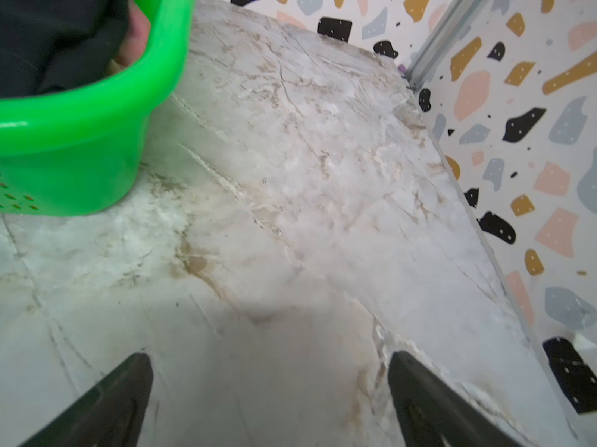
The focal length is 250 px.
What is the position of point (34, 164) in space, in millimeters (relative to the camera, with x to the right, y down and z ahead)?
(-106, -22, 90)

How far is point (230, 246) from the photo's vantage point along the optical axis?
0.557 ft

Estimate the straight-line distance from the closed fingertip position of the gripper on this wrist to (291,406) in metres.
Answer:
0.062

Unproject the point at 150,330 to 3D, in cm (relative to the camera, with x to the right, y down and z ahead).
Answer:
(-8.1, 5.5, 12.9)

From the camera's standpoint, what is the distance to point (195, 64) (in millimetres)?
251

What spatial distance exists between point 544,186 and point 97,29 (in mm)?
424

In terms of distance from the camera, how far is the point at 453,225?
0.272 metres

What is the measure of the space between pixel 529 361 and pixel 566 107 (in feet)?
0.810

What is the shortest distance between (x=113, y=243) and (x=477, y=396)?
0.257m

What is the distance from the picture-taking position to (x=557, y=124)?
0.298 metres

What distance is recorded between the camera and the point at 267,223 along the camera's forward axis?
0.623 ft

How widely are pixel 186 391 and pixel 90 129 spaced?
0.119m

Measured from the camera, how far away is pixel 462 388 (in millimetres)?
185

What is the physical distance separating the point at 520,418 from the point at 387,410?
0.345 feet

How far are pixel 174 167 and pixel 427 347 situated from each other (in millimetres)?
223

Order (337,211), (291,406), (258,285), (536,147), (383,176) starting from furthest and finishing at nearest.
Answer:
(536,147)
(383,176)
(337,211)
(258,285)
(291,406)

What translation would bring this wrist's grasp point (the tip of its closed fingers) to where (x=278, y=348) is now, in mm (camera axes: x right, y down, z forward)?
(-3, 20, 55)

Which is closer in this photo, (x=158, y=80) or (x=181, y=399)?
(x=158, y=80)

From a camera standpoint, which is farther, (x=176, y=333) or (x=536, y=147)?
(x=536, y=147)

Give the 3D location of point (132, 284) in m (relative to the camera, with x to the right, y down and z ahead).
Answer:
(-0.096, 0.033, 0.135)

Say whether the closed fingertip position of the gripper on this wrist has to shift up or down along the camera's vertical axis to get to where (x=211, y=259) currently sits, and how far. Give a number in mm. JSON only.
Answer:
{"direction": "up", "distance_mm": 28}

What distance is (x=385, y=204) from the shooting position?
9.85 inches

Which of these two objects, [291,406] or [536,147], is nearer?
[291,406]

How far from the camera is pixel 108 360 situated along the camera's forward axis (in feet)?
0.379

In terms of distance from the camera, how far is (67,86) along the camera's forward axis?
105mm

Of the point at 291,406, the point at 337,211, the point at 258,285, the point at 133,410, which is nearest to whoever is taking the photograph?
the point at 133,410

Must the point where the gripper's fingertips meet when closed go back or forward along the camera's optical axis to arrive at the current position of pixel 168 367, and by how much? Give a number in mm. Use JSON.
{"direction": "forward", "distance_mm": 29}
